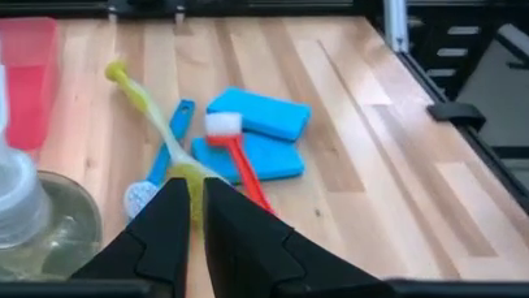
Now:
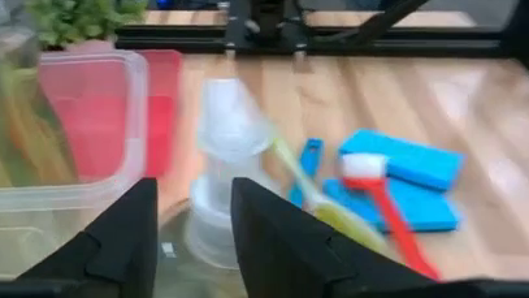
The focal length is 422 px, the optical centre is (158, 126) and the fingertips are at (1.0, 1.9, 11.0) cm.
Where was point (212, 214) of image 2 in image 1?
out of view
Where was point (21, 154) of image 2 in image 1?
out of view
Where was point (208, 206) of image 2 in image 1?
out of view
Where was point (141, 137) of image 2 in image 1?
[0, 111]
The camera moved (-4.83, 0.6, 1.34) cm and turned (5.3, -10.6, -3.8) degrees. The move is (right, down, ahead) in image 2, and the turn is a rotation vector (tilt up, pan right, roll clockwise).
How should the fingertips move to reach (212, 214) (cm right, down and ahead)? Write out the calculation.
Same point in image 1: out of view, so can't triangulate
Estimated depth ≈ 11.7 cm
Right of the camera = (x − centre x) × depth ÷ focal length = (212 − 158) × 11.7 ÷ 422 = 1.5 cm
Down from the camera = (y − centre y) × depth ÷ focal length = (214 − 126) × 11.7 ÷ 422 = 2.4 cm
From the fingertips = (right, down, depth) − fingertips = (1.5, 2.4, 11.7) − (1.0, 1.9, 11.0) = (0.5, 0.5, 0.7) cm
Is that point where the fingertips would close? maybe
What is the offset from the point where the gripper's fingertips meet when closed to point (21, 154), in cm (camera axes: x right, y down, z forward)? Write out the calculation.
Same point in image 1: out of view, so can't triangulate
Estimated depth ≈ 28.8 cm
Right of the camera = (x − centre x) × depth ÷ focal length = (21 − 158) × 28.8 ÷ 422 = -9.3 cm
Down from the camera = (y − centre y) × depth ÷ focal length = (154 − 126) × 28.8 ÷ 422 = 1.9 cm
From the fingertips = (right, down, depth) − fingertips = (-9.3, 1.9, 28.8) − (1.0, 1.9, 11.0) = (-10.3, 0.0, 17.8) cm
Is that point where the fingertips would close? no
